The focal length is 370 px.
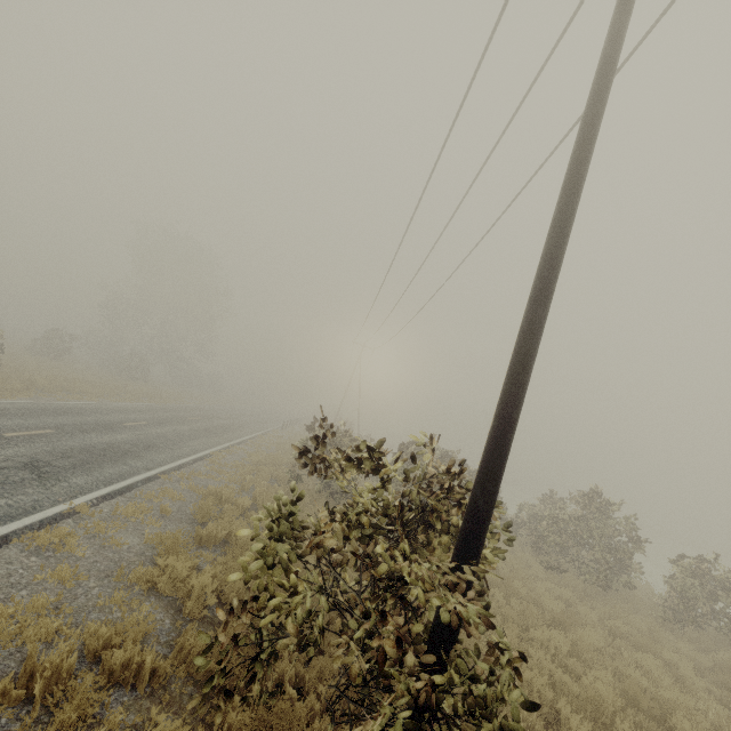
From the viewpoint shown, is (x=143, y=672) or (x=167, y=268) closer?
(x=143, y=672)

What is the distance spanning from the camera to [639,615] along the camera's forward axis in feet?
38.2

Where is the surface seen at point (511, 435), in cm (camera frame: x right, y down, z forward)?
(157, 76, 393)

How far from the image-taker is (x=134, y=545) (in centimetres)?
701

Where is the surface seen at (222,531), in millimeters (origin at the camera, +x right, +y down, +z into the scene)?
(-3168, 3673, 8078)

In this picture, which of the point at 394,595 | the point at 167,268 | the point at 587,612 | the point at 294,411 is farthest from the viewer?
the point at 294,411

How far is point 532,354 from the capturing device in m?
4.05

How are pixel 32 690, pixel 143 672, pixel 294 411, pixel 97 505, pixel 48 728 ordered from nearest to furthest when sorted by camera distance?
pixel 48 728 < pixel 32 690 < pixel 143 672 < pixel 97 505 < pixel 294 411

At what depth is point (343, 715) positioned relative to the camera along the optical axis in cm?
424

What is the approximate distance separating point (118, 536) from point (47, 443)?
5276 mm

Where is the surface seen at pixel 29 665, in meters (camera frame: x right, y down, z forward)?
(-3.38, 3.01, 3.67)

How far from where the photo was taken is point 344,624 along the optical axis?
4.59 metres

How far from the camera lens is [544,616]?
9617 mm

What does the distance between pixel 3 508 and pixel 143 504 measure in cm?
254

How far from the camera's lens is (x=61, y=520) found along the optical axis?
696cm

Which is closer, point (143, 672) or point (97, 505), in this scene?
point (143, 672)

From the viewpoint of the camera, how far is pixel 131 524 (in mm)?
7781

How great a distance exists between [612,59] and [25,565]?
10735 mm

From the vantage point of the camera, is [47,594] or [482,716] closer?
[482,716]

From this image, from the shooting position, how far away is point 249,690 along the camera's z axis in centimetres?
466

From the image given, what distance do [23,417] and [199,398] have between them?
28.6 m
